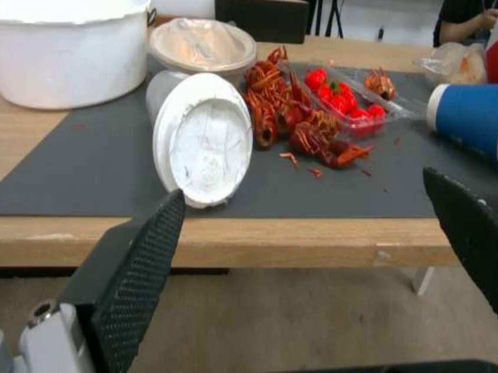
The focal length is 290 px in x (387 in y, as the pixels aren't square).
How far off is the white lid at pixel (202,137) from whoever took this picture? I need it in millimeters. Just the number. 271
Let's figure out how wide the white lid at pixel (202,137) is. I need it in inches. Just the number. 3.5
